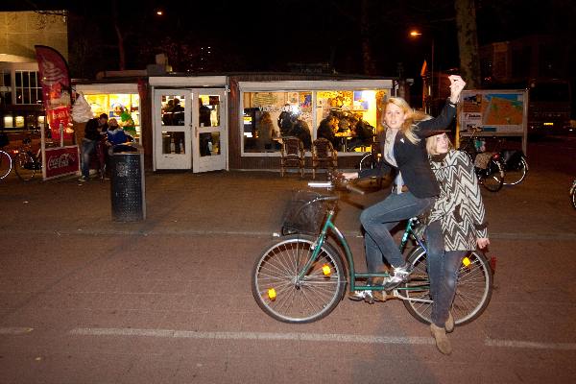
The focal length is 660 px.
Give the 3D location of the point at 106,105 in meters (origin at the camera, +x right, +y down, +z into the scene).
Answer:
(-5.40, -2.58, 19.53)

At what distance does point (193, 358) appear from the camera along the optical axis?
5.00 metres

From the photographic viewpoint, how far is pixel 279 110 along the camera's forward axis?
1831cm

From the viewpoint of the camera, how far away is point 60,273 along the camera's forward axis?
7535mm

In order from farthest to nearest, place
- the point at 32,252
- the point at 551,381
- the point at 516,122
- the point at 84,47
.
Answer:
1. the point at 84,47
2. the point at 516,122
3. the point at 32,252
4. the point at 551,381

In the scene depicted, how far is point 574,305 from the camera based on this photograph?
6320 millimetres

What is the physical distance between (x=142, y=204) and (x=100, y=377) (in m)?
6.01

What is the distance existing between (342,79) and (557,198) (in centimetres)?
688

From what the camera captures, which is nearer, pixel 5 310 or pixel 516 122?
pixel 5 310

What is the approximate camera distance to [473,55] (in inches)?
760

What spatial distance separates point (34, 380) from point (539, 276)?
5391 millimetres

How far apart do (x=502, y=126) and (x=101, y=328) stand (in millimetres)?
14258

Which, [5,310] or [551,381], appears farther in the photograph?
[5,310]

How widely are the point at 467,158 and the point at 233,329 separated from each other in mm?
2409

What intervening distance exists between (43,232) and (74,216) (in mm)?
1184

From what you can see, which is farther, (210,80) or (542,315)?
(210,80)

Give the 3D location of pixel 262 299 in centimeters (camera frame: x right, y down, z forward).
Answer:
(-22, 94, 579)

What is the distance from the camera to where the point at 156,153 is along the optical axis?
1784cm

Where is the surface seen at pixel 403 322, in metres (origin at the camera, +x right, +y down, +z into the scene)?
(1.04, 1.16, 5.89)

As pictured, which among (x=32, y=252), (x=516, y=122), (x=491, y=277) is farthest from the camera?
(x=516, y=122)

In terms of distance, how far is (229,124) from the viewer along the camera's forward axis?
714 inches

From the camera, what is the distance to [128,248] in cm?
882

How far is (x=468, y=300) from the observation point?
5754 mm
